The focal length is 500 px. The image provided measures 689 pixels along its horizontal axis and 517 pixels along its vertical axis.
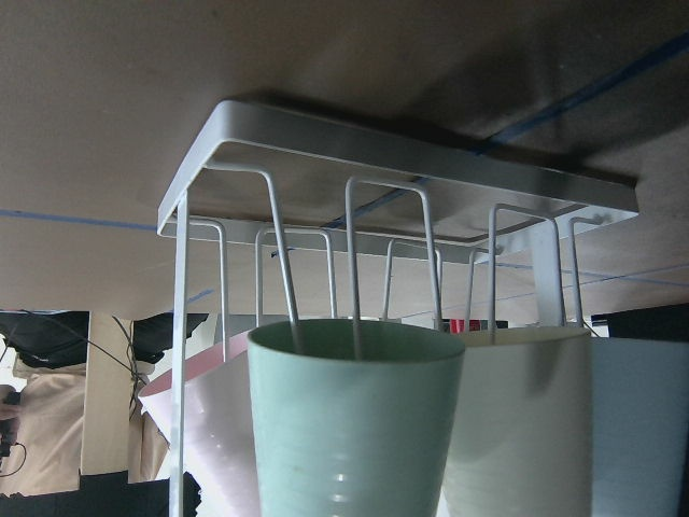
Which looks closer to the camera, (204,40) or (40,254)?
(204,40)

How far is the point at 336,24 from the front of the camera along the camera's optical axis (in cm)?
13.5

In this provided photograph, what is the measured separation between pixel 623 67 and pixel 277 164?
13.6 cm

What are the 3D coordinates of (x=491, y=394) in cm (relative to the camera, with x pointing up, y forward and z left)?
(-5.0, 18.7, -5.5)

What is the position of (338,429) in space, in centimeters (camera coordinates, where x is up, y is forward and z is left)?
(-4.8, 14.4, 0.2)

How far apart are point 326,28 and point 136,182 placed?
5.50 inches

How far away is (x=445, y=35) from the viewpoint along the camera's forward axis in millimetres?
141

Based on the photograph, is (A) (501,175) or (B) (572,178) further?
(B) (572,178)

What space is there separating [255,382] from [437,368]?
5.8cm

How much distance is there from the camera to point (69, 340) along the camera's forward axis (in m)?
1.441

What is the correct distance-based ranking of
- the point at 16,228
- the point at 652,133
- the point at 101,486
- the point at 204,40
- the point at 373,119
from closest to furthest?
the point at 204,40, the point at 373,119, the point at 652,133, the point at 16,228, the point at 101,486

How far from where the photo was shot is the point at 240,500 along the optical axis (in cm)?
24.4

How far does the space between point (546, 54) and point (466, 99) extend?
31mm

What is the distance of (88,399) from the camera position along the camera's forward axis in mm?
1185

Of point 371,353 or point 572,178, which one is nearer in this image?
point 371,353

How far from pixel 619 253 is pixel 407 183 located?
0.291 metres

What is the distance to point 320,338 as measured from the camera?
210 millimetres

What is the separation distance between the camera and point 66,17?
127mm

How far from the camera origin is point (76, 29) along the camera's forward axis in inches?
5.20

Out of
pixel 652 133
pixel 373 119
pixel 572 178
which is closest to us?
pixel 373 119

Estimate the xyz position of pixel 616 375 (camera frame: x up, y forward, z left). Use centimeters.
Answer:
(-5.0, 21.9, -11.9)

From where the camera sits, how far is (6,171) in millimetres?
218

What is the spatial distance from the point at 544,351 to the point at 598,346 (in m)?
0.056
